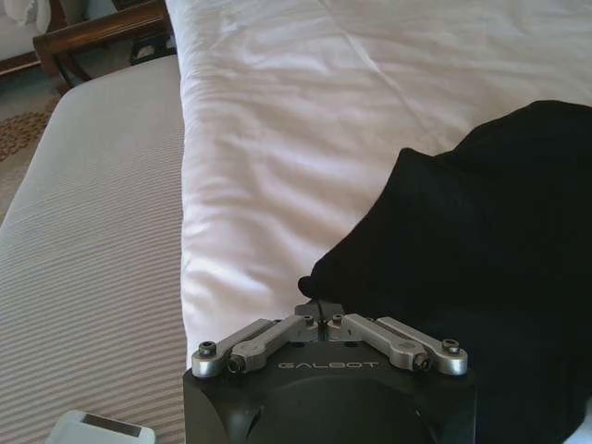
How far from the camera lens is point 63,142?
0.96 metres

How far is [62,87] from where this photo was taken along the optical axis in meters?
1.24

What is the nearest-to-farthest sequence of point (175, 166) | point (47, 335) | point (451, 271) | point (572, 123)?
point (451, 271) → point (572, 123) → point (47, 335) → point (175, 166)

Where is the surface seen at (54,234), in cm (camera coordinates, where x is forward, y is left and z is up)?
(71.0, 47.7, -1.5)

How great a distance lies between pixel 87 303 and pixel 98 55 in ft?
8.88

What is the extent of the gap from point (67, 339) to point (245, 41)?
0.61 meters

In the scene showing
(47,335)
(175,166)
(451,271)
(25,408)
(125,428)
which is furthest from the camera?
(175,166)

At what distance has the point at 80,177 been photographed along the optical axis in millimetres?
831

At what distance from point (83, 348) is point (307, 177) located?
0.41 metres

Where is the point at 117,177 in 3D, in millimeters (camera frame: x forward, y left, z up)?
(798, 396, 109)

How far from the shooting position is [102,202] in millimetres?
750

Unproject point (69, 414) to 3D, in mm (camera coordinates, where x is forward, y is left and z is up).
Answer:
(455, 286, -237)

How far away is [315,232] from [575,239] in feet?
0.69

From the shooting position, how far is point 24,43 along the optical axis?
2198 millimetres

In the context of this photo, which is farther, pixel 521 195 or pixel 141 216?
pixel 141 216

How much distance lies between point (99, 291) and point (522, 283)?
0.59 meters

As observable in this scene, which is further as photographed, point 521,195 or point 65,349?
point 65,349

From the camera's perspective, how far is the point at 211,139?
50.2 centimetres

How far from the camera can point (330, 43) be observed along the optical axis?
1.975ft

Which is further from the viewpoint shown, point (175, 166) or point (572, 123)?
point (175, 166)

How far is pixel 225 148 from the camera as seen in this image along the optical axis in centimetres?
48.0

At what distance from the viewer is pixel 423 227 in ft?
1.00

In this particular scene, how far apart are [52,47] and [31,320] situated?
1043 millimetres
